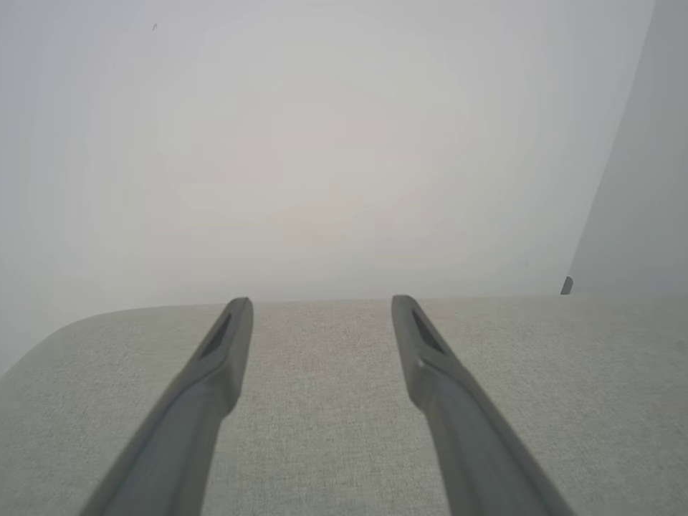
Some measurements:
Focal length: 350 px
Quick one: depth of point (114, 375)? Roughly is fine. Say it as you would aloud.
thirty-three centimetres

Which one's nearer, point (17, 418) or point (556, 208)?
point (17, 418)

Could you estimate how far point (494, 438) is from the camera? Roughly is fine. Say it as you would aloud.
six centimetres

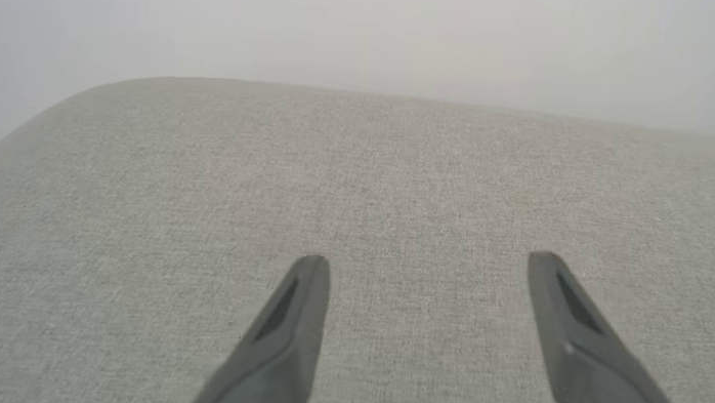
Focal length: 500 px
Quick one: depth of point (627, 322)? Roughly is fine. Say it as you would aloud.
twenty-two centimetres

Which one's nearer, point (540, 222) or point (686, 156)?
point (540, 222)

Could you estimate how far point (300, 238) is from the camera? Roughly is fine. Say it as you would aloud.
twenty-seven centimetres

